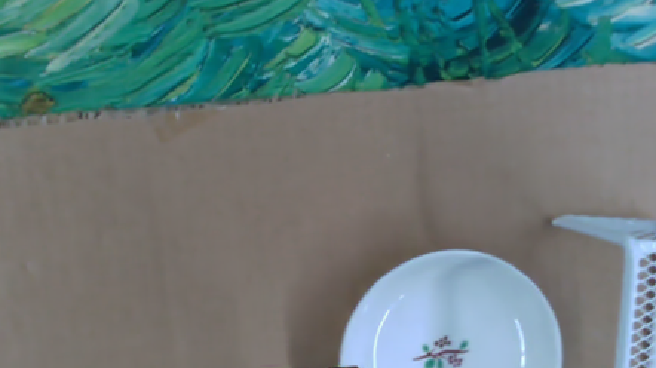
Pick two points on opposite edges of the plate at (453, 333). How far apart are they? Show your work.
Actual size ≈ 9.6 cm
Opposite edges: (365, 294), (562, 360)
Apparent size = √((562 − 365)² + (360 − 294)²) = 208 px
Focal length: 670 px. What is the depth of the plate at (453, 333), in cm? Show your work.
Distance from the camera = focal length × actual size ÷ apparent size = 670 × 9.6 ÷ 208 = 30.9 cm
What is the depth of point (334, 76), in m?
0.30
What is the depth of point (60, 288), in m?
0.29
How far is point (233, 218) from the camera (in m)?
0.30
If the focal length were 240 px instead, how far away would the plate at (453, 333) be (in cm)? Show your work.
Distance from the camera = focal length × actual size ÷ apparent size = 240 × 9.6 ÷ 208 = 11.1 cm
